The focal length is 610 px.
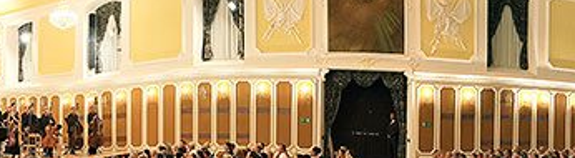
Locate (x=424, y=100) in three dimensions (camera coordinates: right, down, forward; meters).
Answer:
(3.41, 0.53, 14.86)

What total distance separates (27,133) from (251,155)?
7413 millimetres

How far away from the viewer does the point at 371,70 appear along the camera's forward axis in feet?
48.6

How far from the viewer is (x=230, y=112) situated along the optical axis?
1525 cm

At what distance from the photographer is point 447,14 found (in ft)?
49.0

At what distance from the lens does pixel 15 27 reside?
71.1ft

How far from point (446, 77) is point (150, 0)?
805 centimetres

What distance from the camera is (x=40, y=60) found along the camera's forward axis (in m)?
20.3

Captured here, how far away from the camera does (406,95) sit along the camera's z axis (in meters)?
14.9

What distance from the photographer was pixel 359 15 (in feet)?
48.9

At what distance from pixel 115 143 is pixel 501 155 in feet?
34.1

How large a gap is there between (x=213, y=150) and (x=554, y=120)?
9318 millimetres

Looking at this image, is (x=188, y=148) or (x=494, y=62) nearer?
(x=188, y=148)

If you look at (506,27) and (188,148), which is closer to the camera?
(188,148)

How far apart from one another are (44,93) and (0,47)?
10.9 ft

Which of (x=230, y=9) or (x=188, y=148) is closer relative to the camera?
(x=188, y=148)

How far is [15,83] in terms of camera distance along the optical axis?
21.7 meters

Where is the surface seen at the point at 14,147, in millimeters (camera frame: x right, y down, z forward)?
(-5920, 1508, 13896)

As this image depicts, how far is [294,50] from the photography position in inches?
588

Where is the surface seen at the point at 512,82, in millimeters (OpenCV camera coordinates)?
(5981, 80, 15707)

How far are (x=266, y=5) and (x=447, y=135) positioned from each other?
5.55m
